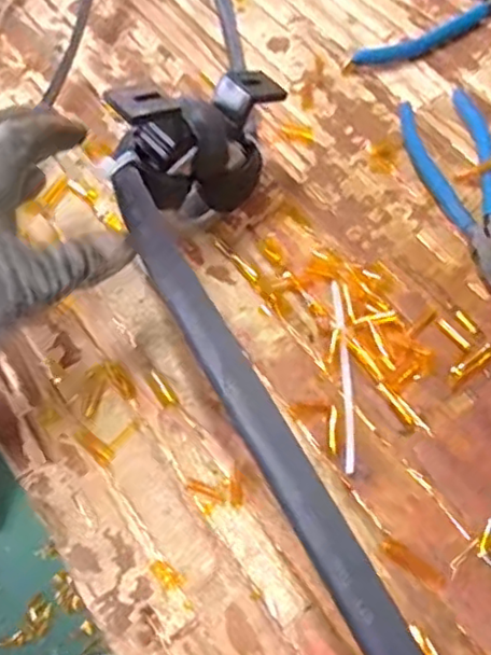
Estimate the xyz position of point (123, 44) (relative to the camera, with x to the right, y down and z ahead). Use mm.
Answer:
(-86, -199, 493)

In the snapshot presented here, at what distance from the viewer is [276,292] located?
0.38 m

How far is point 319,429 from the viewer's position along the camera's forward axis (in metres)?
0.33

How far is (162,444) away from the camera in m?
0.34

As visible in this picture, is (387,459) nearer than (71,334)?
Yes

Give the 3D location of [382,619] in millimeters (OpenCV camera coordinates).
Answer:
(45, 95, 209)

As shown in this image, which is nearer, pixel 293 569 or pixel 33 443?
pixel 293 569

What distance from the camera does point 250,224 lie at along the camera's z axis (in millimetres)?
403

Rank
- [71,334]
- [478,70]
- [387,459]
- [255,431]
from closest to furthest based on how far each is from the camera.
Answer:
[255,431]
[387,459]
[71,334]
[478,70]

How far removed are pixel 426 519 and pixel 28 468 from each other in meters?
0.20

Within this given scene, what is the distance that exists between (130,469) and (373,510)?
0.395 feet

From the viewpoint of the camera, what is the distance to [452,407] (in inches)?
12.91

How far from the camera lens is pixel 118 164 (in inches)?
13.89

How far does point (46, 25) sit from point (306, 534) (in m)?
0.45

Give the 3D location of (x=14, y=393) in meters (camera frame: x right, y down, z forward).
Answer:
(-0.120, 0.035, 0.356)

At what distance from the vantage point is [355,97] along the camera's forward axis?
44.7 cm

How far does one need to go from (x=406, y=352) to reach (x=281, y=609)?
0.467 feet

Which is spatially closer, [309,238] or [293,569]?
[293,569]

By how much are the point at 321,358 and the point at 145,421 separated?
3.82 inches

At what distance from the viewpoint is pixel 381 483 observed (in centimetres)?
31.4

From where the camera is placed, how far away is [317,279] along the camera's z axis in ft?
1.24

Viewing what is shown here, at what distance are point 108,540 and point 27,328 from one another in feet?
0.42

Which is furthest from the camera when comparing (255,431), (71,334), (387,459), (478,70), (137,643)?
(478,70)
